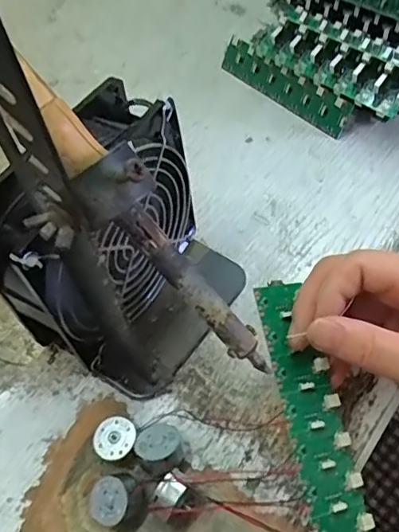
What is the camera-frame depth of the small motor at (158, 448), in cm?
28.1
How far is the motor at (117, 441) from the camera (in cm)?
28.6
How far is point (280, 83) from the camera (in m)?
0.45
